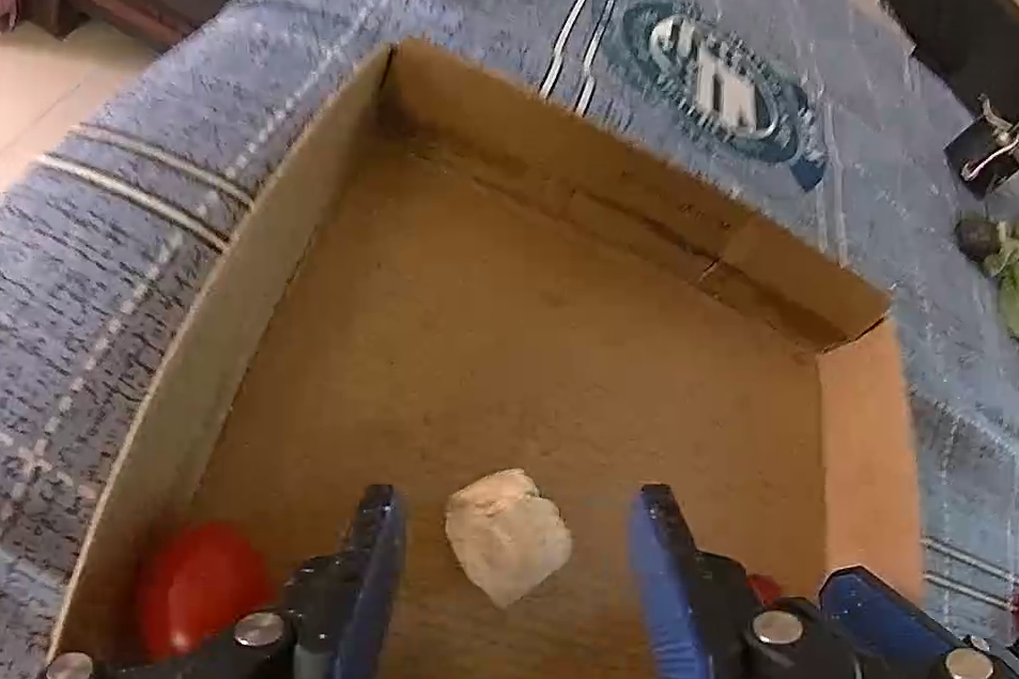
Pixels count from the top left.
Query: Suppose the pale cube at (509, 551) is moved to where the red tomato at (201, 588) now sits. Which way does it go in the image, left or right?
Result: Left.
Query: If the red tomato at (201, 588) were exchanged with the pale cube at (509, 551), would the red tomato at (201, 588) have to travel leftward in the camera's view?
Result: No.
